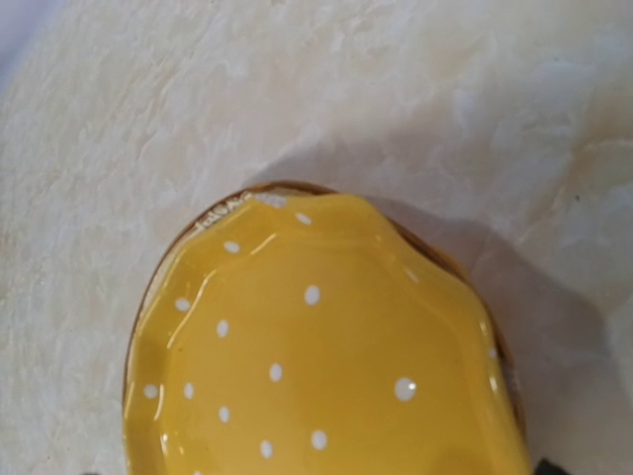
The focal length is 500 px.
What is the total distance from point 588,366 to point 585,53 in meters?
0.12

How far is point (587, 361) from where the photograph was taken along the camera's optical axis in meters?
0.16

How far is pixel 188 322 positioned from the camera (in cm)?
23.1

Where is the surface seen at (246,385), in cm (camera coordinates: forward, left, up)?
(20.1, 2.6, -6.0)

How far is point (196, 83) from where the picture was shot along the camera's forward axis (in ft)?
1.03

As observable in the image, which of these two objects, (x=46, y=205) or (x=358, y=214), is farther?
(x=46, y=205)

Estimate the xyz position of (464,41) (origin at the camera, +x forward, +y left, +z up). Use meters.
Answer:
(0.205, -0.066, 0.085)

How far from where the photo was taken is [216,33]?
31.0cm

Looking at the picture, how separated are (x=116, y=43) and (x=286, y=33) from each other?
0.20 m

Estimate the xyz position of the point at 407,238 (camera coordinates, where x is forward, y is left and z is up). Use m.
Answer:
(0.159, -0.031, 0.000)

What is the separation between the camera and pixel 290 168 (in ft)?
0.83

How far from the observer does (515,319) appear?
0.18 metres

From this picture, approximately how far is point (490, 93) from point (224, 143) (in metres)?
0.15

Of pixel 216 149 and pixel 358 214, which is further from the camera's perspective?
pixel 216 149

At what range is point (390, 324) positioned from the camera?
159 mm

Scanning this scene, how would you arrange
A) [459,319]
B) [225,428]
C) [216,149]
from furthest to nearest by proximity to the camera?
[216,149] → [225,428] → [459,319]

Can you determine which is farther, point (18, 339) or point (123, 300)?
point (18, 339)

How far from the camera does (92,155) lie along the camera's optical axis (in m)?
0.38

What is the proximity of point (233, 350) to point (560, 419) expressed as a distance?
13.0 cm

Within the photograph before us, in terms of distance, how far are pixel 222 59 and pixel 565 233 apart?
8.86 inches

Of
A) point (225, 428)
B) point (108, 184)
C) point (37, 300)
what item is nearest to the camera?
point (225, 428)

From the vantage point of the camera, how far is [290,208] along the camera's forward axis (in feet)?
0.60

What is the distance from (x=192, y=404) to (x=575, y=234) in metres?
0.18
